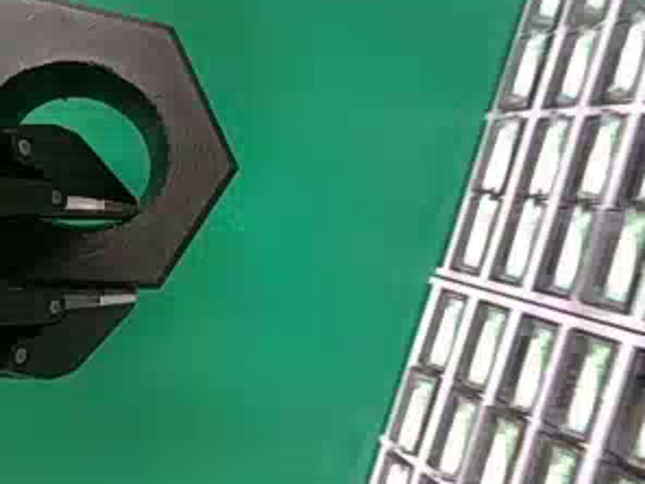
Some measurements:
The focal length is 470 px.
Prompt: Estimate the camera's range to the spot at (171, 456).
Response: 339 mm.

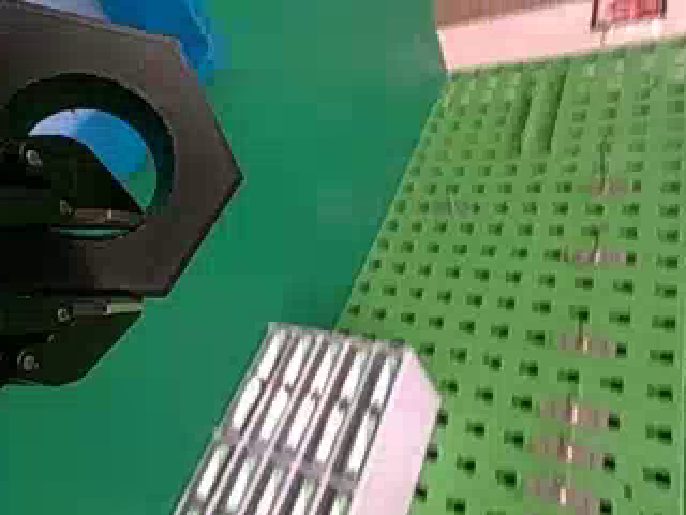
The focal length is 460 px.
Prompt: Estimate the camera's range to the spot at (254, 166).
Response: 614 mm.

